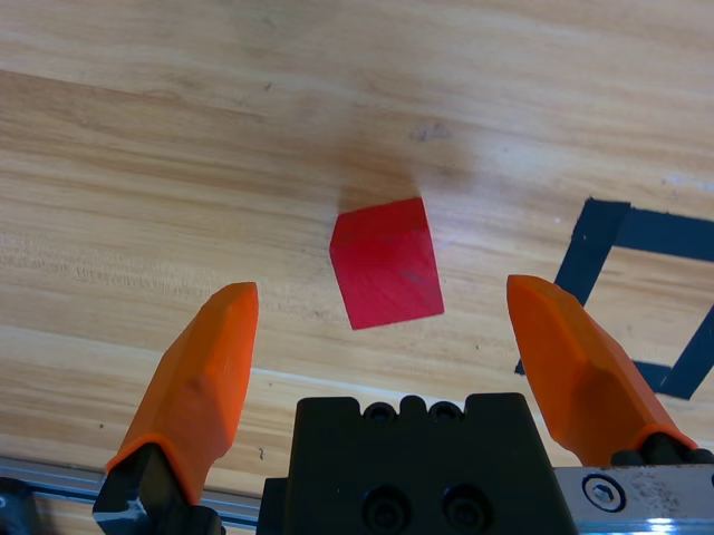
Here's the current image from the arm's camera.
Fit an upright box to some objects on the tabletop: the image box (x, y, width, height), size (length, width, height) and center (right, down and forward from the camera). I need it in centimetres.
1. red cube: [330, 197, 114, 132]; [4.0, 3.9, 4.2]; [1.3, -0.5, 19.3] cm

